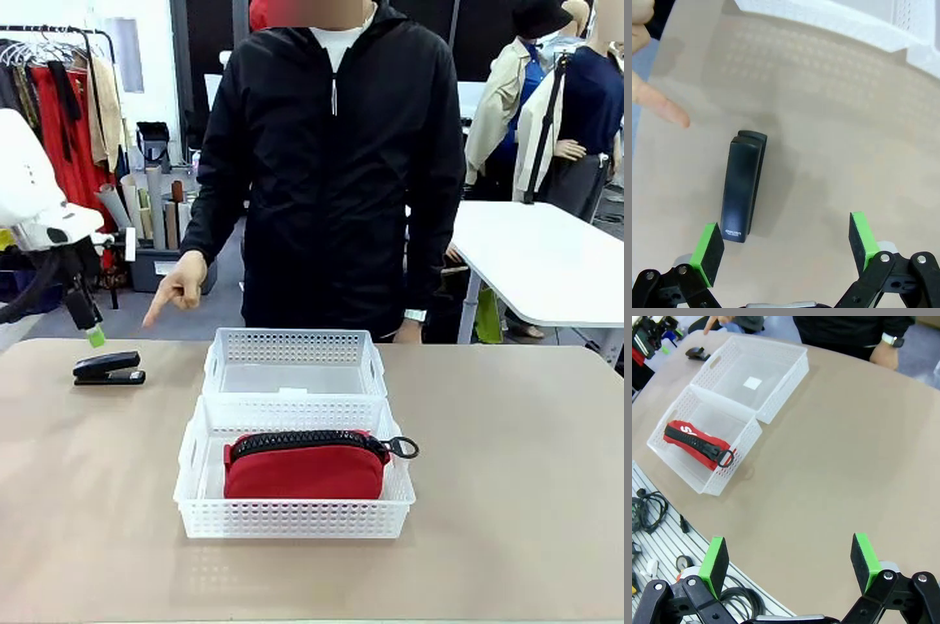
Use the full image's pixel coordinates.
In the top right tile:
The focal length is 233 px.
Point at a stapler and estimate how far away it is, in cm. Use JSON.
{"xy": [743, 186], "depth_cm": 21.5}
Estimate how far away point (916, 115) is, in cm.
24.5
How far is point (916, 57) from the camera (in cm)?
21.1
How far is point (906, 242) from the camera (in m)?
0.265
